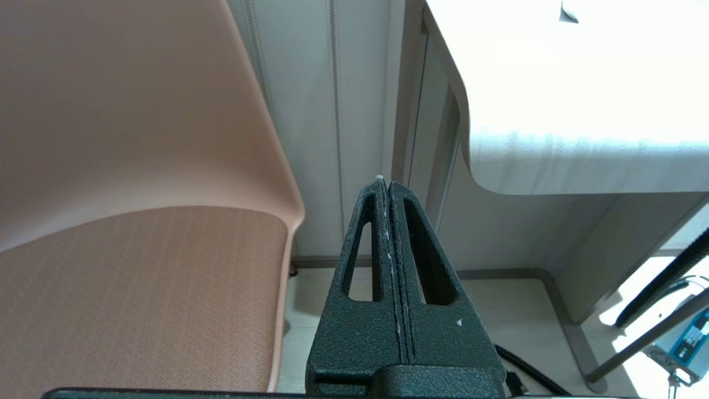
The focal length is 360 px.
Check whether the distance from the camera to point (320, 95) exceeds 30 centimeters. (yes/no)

Yes

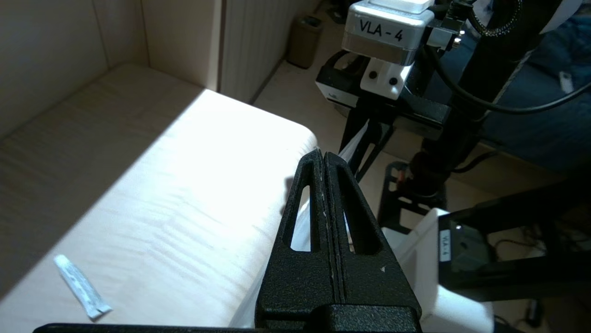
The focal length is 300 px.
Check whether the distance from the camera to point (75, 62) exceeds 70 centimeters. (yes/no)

No

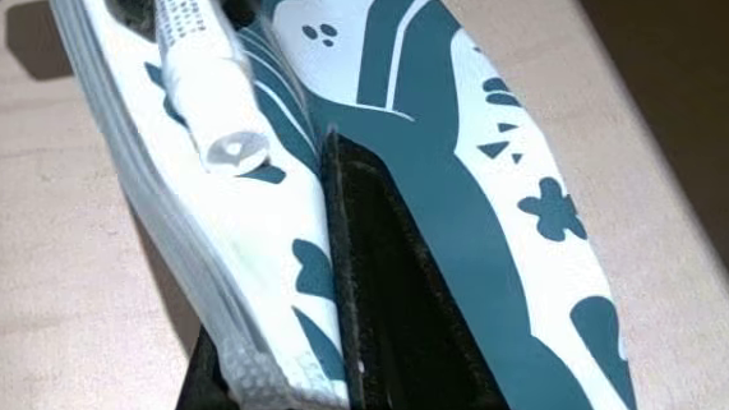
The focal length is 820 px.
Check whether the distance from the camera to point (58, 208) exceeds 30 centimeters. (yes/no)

No

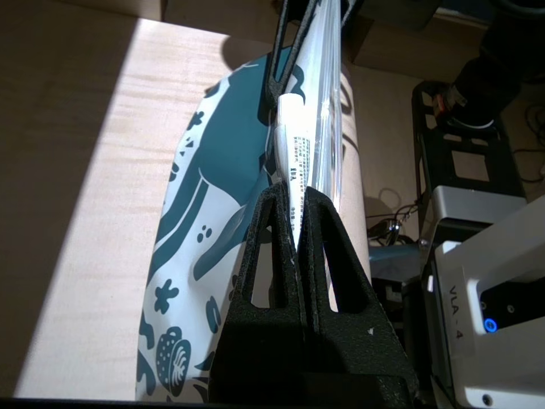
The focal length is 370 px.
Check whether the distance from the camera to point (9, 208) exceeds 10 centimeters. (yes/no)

Yes

